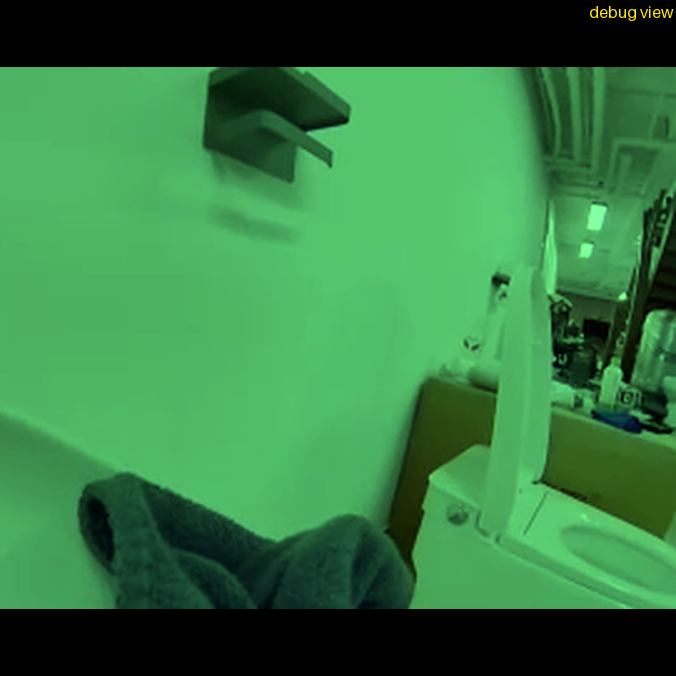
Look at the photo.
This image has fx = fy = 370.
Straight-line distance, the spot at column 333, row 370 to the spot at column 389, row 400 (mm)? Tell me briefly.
That's roughly 339 millimetres.
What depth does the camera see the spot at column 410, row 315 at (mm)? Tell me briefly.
I'd say 1027 millimetres.
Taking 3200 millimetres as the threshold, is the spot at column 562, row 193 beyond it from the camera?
Yep
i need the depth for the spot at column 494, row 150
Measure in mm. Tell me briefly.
It's roughly 1696 millimetres from the lens.
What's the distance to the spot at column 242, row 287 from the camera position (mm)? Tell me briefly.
Looks like 495 millimetres.
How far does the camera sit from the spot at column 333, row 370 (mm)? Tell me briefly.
Estimated at 726 millimetres.
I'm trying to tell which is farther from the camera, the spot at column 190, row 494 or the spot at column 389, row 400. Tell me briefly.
The spot at column 389, row 400, it's more distant.
